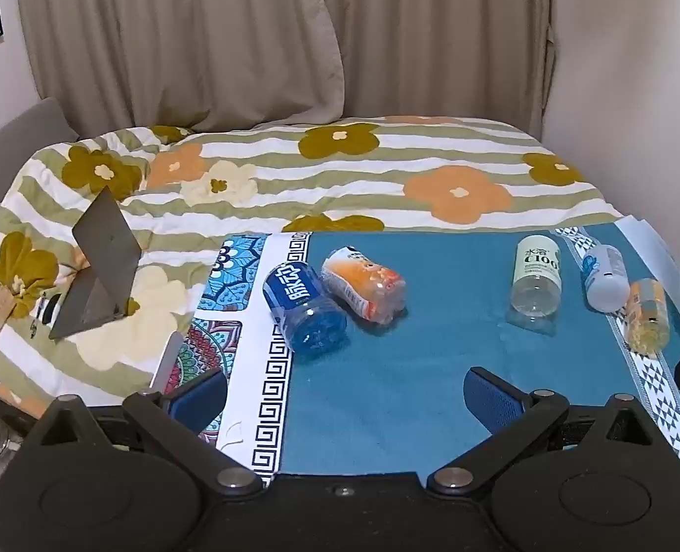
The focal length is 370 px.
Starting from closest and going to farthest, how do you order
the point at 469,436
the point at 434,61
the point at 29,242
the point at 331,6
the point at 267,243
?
the point at 469,436 < the point at 267,243 < the point at 29,242 < the point at 331,6 < the point at 434,61

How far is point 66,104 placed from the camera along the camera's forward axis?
126.9cm

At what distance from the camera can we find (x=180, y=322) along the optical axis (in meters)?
0.686

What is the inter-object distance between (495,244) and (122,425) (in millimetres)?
517

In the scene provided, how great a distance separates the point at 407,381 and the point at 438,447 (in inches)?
3.01

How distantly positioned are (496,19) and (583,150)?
62.8 centimetres

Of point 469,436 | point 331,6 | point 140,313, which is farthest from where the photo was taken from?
point 331,6

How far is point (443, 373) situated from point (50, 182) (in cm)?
130.9

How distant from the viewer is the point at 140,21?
3.636 feet

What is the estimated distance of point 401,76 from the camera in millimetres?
1339

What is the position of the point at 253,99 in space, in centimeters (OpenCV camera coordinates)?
(-36.4, -74.6, 139.7)

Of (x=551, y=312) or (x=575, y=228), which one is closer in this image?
(x=551, y=312)

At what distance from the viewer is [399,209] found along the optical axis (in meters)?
0.912

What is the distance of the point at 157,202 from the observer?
106.3 cm

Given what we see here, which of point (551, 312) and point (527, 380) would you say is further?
point (551, 312)

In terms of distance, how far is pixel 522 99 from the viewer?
1305mm

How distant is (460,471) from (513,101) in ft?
5.490

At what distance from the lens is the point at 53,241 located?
831mm

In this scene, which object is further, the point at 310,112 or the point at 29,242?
the point at 310,112

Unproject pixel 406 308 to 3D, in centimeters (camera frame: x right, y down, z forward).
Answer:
(7.7, 3.8, 42.7)

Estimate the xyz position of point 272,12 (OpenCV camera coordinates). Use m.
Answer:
(-0.258, -0.999, 1.116)

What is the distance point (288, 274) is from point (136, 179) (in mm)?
1142

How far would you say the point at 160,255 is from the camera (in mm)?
880
